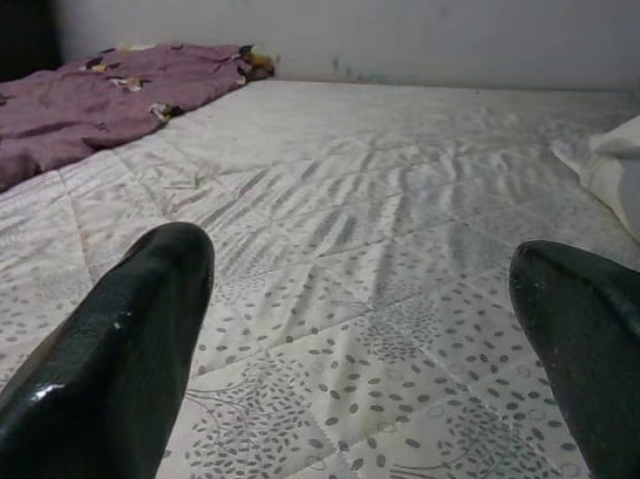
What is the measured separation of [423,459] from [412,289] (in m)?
0.178

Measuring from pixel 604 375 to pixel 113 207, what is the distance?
623 mm

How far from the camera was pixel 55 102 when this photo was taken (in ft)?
3.570

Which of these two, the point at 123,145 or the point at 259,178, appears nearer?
the point at 259,178

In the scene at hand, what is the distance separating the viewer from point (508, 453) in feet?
0.919

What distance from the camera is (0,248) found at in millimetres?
517

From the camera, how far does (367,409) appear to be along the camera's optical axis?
12.25 inches

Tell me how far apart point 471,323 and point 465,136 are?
0.585 metres

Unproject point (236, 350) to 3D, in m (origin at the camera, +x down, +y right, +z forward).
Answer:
(0.083, -0.063, 0.363)

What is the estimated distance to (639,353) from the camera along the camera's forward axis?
63mm

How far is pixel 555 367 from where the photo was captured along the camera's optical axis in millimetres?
86

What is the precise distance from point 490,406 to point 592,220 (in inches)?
14.48

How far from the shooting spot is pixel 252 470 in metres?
0.273

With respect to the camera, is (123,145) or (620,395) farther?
(123,145)

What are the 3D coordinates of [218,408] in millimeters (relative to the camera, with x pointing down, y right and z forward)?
(109, -66, 313)

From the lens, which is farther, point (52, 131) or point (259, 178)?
point (52, 131)

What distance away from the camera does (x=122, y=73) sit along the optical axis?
1347 millimetres
